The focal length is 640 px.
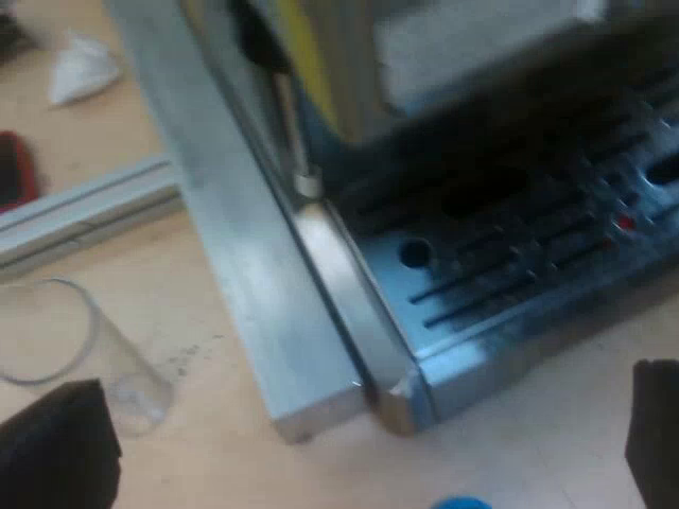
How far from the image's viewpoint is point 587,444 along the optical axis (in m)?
0.35

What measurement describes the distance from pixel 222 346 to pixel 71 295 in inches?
4.45

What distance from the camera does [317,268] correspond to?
36.3 cm

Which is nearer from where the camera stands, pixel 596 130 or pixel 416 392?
pixel 416 392

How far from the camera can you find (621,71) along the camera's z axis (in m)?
0.40

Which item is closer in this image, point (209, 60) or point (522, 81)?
point (522, 81)

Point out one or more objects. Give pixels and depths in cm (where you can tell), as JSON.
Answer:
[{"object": "clear measuring glass", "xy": [73, 355]}, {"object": "crumpled white paper", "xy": [83, 70], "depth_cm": 50.0}, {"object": "aluminium rail", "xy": [243, 286], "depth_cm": 36.4}, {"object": "blue tamper", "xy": [462, 503]}]

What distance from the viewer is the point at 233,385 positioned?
1.279 feet

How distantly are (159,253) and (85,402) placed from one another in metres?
0.34

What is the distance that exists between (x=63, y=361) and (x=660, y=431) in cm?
29.8

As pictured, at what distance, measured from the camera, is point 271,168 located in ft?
1.31

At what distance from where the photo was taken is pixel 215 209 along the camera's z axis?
1.279 feet

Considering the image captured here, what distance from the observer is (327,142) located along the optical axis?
0.34m

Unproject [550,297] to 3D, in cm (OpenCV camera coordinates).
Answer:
(10.5, 1.4, 33.7)

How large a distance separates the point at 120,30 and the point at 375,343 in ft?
1.02

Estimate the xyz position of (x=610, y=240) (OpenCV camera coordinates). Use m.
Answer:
(0.142, -0.017, 0.350)

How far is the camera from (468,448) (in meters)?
0.36

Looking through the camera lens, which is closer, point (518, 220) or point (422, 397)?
point (422, 397)
